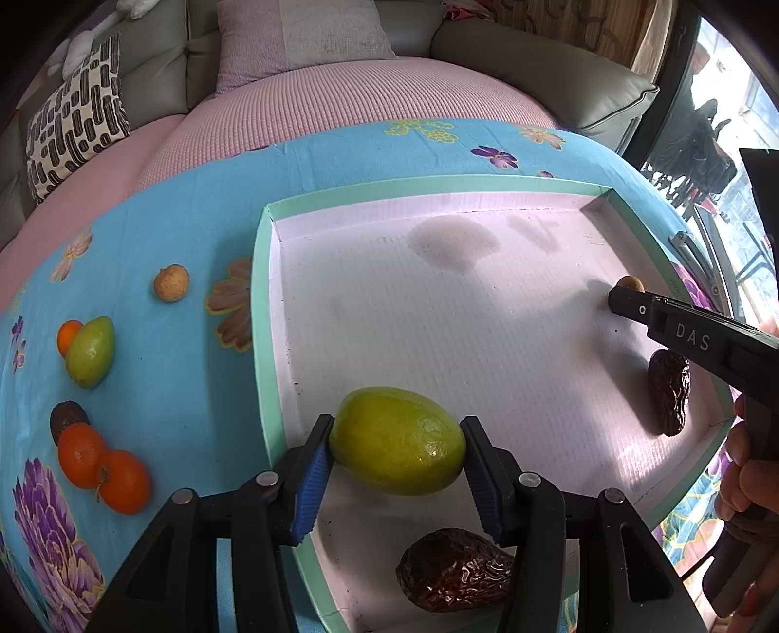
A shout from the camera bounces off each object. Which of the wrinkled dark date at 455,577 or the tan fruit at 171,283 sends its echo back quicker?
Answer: The wrinkled dark date
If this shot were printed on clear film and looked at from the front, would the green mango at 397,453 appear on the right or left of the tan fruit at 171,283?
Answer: Right
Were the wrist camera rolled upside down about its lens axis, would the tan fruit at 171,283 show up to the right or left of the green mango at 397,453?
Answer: Right
